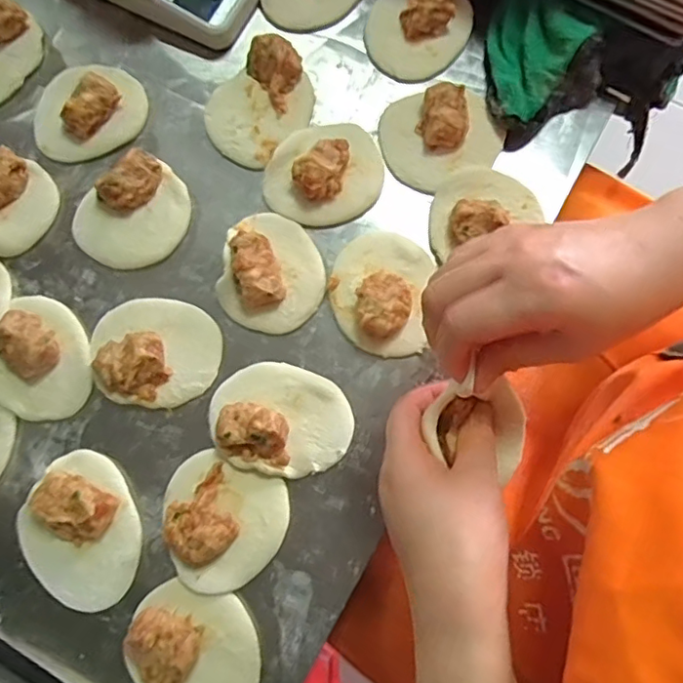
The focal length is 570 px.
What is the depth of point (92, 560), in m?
0.379
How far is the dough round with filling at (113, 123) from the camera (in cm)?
45.8
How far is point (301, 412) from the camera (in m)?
0.387
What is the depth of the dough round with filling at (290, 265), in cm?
42.5
